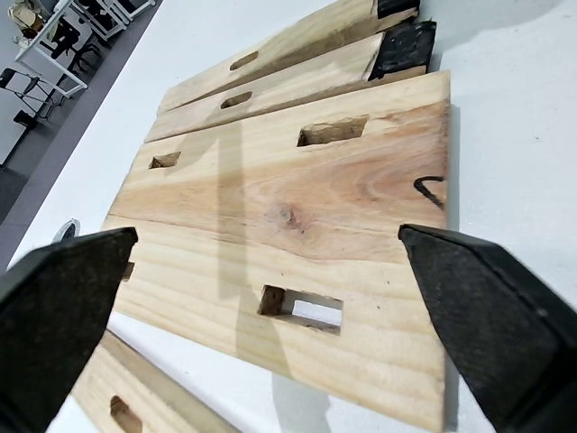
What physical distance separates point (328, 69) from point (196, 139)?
11.4cm

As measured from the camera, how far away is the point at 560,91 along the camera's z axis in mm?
126

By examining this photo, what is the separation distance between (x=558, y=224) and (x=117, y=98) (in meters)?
0.569

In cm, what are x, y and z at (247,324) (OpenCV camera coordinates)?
(-1.7, 4.8, 13.1)

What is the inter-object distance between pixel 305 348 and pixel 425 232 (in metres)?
0.067

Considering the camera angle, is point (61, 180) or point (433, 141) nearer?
point (433, 141)

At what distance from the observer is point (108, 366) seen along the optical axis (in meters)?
0.177

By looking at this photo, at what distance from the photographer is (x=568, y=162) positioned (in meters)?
0.114

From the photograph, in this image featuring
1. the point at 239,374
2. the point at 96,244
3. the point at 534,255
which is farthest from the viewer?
the point at 239,374

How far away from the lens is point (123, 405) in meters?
0.161

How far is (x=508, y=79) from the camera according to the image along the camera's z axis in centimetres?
14.1

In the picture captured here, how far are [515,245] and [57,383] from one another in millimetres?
156

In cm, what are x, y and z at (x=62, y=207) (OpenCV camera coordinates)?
(-31.2, -2.3, 39.0)

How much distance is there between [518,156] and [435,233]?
0.086 metres

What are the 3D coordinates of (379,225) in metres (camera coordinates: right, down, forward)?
(0.041, 0.000, 0.115)

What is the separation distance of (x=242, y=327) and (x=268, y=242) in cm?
4.4

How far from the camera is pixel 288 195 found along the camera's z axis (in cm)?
14.7

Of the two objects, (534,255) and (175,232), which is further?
(175,232)

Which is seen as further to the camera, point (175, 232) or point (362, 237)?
point (175, 232)

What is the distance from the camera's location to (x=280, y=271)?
132mm

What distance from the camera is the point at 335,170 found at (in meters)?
0.137

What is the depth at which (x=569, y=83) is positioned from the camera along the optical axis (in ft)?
0.412

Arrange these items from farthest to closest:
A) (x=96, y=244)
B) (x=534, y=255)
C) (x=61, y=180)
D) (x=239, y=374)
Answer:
(x=61, y=180) > (x=239, y=374) > (x=534, y=255) > (x=96, y=244)
